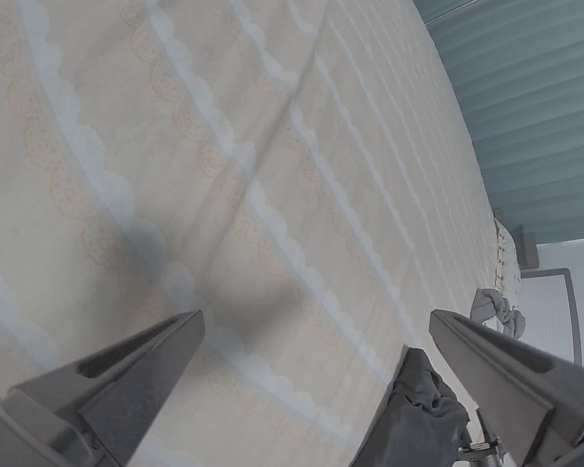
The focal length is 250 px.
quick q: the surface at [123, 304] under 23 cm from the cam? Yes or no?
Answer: Yes.
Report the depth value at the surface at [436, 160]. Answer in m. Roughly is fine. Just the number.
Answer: 0.45
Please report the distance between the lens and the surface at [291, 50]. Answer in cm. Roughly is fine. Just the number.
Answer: 18
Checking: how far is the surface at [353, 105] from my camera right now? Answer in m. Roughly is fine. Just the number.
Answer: 0.25
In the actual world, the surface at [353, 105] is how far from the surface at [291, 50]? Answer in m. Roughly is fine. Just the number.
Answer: 0.10
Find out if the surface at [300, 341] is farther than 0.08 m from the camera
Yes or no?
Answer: Yes.
